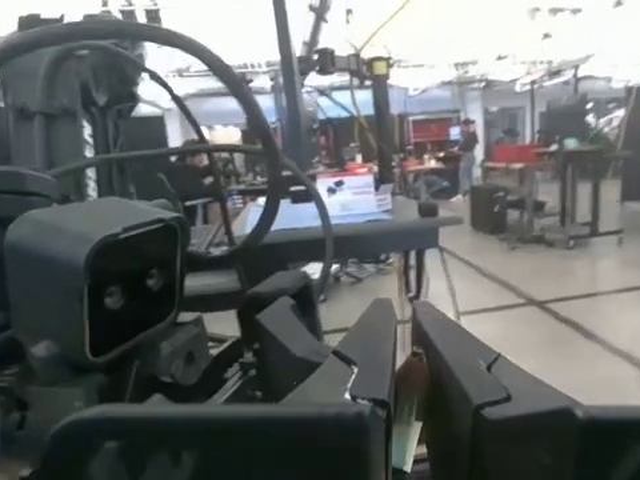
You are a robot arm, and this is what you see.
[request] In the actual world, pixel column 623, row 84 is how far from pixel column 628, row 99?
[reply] 0.16 m
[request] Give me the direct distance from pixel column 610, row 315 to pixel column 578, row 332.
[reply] 0.33 m
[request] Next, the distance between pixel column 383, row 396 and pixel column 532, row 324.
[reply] 2.86 m
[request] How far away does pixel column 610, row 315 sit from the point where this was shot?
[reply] 2.50 m
